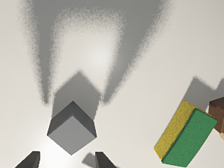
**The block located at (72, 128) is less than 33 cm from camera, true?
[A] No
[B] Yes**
B

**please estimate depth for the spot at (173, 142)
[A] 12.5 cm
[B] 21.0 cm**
B

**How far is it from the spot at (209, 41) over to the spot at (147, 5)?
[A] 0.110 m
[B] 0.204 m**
A

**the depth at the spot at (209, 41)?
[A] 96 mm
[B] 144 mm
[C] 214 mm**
C

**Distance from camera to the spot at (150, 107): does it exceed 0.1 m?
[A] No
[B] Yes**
B

